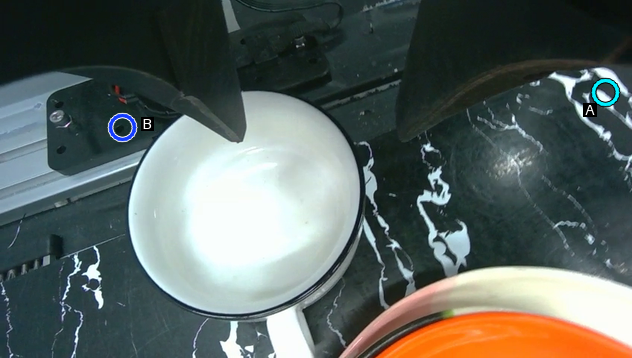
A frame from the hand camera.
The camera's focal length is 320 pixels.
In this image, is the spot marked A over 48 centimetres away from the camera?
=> nope
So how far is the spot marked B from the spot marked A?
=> As the crow flies, the spot marked B to the spot marked A is 32.2 centimetres.
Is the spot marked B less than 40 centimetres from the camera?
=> yep
